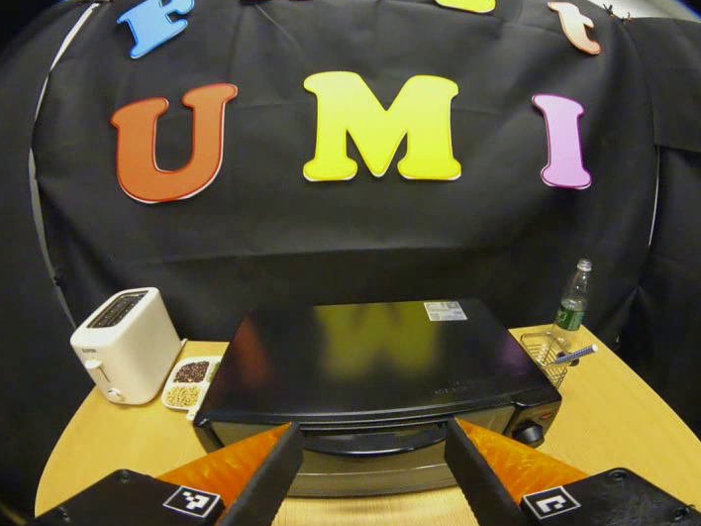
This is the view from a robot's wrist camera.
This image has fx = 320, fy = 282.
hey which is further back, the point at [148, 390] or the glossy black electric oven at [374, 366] The point at [148, 390].
